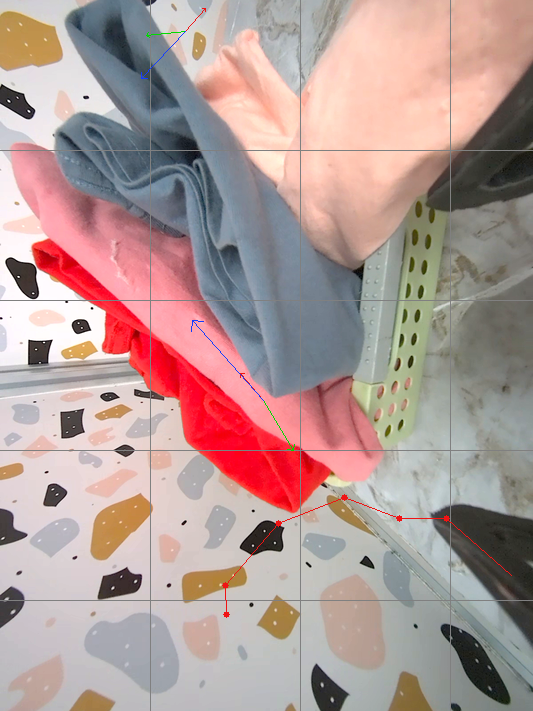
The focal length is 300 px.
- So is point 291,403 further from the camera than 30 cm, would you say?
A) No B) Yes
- A
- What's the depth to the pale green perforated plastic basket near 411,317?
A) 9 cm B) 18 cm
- B
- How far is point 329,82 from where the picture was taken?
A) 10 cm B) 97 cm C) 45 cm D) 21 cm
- A
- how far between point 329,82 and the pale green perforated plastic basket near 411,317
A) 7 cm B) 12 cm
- B
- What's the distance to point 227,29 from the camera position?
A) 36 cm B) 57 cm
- A
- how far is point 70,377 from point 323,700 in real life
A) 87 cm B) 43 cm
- B
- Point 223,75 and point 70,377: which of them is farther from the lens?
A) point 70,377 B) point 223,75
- A
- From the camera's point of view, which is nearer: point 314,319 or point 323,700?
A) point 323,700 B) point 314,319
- B
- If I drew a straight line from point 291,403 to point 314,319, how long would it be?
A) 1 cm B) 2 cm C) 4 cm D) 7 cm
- C
